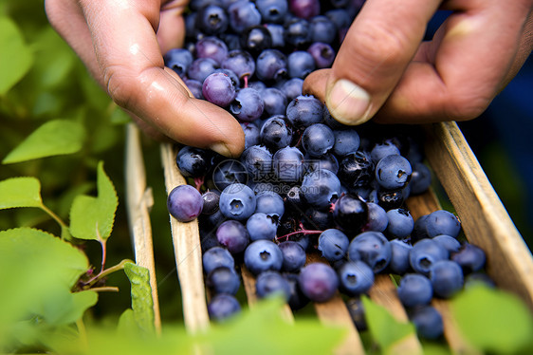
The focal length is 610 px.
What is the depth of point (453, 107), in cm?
23.9
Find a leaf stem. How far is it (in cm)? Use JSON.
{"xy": [107, 272], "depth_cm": 24.0}
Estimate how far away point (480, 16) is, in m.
0.230
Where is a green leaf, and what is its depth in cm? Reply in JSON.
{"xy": [95, 211], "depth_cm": 25.9}
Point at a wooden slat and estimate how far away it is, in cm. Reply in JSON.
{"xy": [140, 214], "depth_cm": 27.5}
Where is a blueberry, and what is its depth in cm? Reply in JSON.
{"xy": [318, 282], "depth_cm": 21.0}
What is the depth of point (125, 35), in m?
0.238
